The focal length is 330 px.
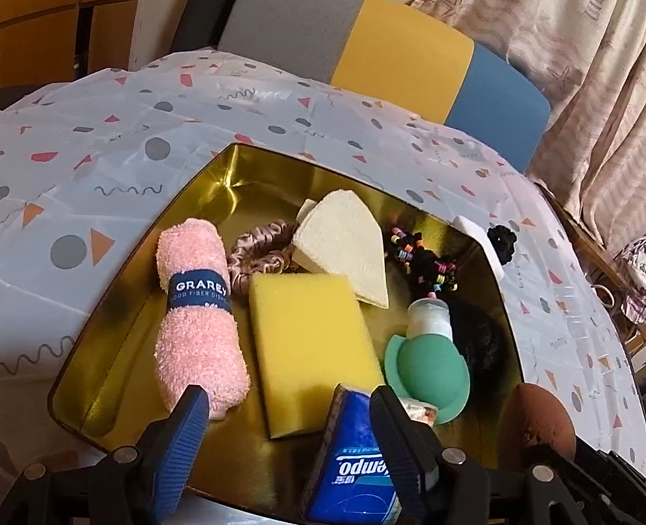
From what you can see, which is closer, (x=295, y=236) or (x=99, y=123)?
(x=295, y=236)

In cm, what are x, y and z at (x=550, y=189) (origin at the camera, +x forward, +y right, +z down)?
(112.0, 96.6, -33.9)

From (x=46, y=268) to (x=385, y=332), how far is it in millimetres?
268

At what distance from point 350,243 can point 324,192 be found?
79 millimetres

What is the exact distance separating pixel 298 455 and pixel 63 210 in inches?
10.66

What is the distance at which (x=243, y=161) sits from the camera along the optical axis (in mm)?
299

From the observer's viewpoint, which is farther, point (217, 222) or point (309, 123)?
point (309, 123)

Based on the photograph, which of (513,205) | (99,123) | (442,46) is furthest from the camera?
(442,46)

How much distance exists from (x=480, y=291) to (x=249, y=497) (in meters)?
0.268

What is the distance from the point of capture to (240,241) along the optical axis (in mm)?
239

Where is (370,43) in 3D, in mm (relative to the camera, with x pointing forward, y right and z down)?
(833, 163, -675)

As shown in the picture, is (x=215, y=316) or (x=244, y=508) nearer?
(x=244, y=508)

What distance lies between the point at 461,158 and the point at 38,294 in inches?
33.80

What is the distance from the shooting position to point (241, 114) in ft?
1.513

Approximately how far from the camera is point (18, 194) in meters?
0.217

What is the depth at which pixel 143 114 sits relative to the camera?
38.4 centimetres

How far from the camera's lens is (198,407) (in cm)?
9.6

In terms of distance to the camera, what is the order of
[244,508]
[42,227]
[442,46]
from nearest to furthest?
[244,508] → [42,227] → [442,46]

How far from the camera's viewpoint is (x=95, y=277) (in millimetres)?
192

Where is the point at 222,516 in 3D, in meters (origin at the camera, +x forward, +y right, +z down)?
(0.125, -0.049, 0.130)

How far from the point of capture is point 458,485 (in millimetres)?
60

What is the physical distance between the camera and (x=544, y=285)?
1.621 feet

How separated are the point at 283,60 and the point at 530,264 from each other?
865 millimetres
